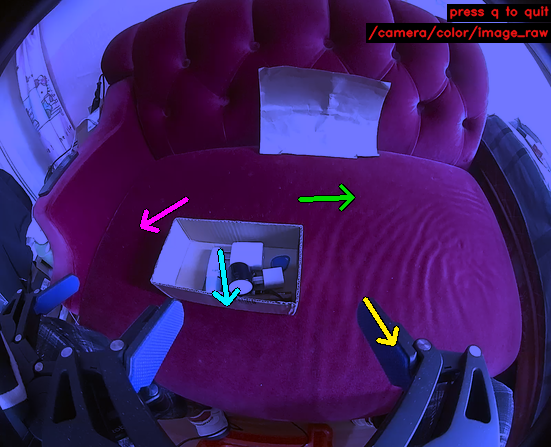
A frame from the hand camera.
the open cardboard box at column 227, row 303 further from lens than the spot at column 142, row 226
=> no
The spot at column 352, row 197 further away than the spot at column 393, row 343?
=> yes
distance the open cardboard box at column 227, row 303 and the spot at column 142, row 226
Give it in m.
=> 0.287 metres
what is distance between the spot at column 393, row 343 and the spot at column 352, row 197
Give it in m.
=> 0.366 metres
